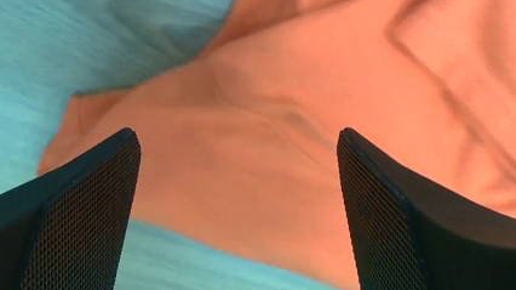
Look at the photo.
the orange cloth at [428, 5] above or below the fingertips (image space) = Above
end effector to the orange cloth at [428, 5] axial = 85 millimetres
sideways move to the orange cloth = Right by 87 millimetres
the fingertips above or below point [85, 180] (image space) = Above
